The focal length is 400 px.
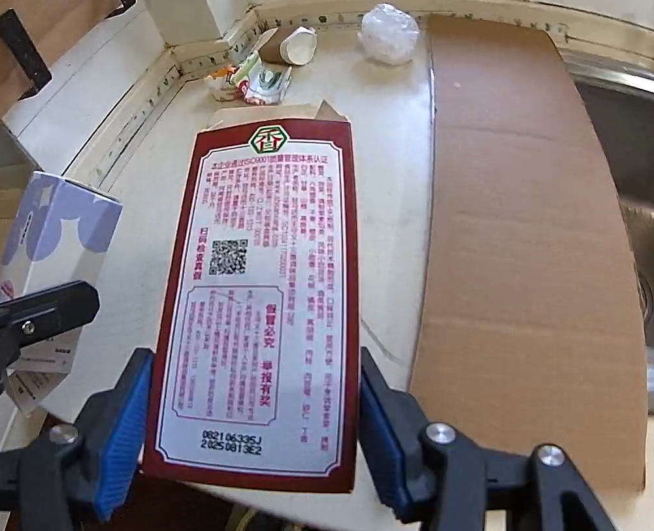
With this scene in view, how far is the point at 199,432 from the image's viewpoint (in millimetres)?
96

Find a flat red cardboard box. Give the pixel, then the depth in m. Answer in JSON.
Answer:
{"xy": [262, 298], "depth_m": 0.109}

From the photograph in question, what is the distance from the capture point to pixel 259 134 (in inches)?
5.13

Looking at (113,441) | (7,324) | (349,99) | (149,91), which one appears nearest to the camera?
(113,441)

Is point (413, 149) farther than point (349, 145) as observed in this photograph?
Yes

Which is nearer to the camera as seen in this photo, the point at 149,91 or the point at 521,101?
the point at 521,101

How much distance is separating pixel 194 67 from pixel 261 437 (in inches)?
19.93

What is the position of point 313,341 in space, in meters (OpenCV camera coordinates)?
(-0.003, 0.020, 0.105)

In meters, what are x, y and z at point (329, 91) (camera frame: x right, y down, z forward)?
(0.008, -0.181, 0.392)

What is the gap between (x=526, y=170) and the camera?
287mm

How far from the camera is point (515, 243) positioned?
0.254 m

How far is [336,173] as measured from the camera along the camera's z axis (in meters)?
0.123

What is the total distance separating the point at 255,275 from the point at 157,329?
191 mm

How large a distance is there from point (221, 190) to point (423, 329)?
0.513 feet

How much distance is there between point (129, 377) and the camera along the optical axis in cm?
9.5

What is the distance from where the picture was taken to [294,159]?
126 mm

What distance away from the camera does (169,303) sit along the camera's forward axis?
11.0 centimetres

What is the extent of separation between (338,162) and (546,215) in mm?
210
